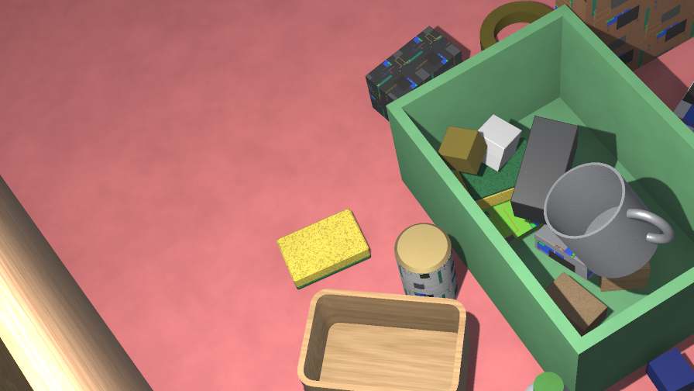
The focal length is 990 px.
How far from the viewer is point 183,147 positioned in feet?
4.661

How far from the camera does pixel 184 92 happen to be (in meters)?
1.472

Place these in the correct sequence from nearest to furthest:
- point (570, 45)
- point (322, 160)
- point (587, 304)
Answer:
point (587, 304) < point (570, 45) < point (322, 160)

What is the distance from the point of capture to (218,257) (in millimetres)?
1316

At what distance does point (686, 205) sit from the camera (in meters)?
1.179

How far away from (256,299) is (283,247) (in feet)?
0.247

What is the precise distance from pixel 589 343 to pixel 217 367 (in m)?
0.476

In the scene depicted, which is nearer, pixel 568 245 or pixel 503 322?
pixel 568 245

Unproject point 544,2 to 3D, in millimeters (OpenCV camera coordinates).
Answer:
(290, -282, 1450)

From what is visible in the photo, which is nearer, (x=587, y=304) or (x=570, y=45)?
(x=587, y=304)

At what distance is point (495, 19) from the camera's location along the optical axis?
1418mm

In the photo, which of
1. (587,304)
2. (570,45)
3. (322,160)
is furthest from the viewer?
(322,160)

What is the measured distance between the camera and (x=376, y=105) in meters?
1.383

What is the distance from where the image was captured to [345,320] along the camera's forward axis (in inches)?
48.35

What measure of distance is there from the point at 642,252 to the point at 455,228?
23.6 centimetres

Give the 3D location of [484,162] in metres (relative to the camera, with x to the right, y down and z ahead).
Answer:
(0.169, -0.040, 1.214)

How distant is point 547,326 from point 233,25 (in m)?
0.734

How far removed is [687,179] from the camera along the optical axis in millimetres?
1142

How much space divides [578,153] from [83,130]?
715 millimetres

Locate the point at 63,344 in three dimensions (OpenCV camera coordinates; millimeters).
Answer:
(-202, 106, 704)

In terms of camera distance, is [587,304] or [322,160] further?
[322,160]

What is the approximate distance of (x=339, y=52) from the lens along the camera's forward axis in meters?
1.464

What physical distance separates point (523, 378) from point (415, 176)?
10.99 inches
